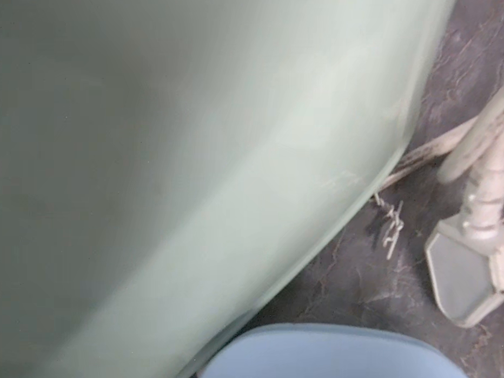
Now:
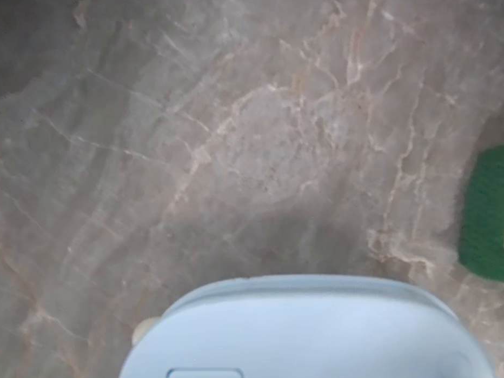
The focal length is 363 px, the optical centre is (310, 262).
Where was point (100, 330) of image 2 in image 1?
out of view
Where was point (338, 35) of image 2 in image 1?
[489, 352]
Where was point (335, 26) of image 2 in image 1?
[484, 345]
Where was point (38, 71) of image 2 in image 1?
out of view
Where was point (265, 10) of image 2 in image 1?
[427, 337]
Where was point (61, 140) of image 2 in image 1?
out of view
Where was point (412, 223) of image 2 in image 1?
out of view
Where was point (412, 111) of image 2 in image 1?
out of view
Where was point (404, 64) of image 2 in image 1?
out of view
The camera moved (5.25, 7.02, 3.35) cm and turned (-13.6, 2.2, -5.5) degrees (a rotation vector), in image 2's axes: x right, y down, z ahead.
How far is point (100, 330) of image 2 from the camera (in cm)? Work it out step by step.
Same point in image 1: out of view, so can't triangulate
Depth ≈ 11.7 cm
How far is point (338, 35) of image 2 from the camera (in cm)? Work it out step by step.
Same point in image 1: (489, 352)
Lens distortion: small, but non-square pixels can throw off triangulation
Depth ≈ 11.2 cm
